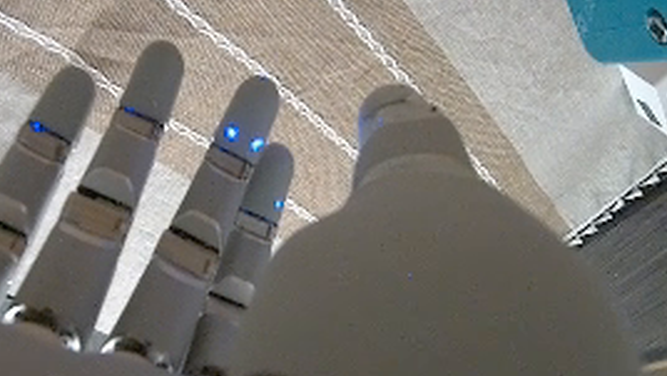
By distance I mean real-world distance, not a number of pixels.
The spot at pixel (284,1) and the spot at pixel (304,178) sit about 24.2cm from each other.
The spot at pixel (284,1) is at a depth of 61.6cm.
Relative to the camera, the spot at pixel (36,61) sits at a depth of 53.3cm.
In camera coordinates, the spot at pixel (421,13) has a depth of 71.2cm.
